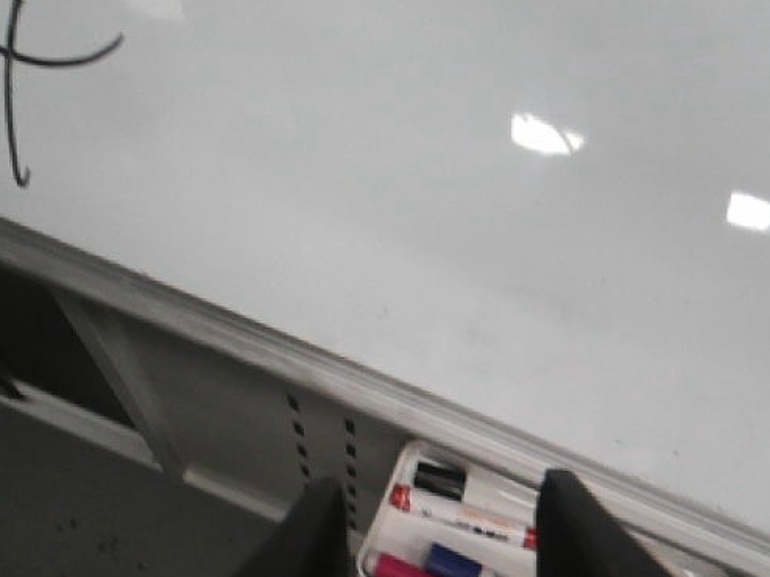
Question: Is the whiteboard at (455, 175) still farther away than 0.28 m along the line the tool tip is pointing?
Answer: no

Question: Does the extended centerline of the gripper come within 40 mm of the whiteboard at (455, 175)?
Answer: yes

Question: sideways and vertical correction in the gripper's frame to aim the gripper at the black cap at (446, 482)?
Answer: 0.1 in right, then 7.2 in down

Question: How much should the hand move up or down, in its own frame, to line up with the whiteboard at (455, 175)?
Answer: 0.8 in up

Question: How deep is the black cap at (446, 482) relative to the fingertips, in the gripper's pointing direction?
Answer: 11.8 in

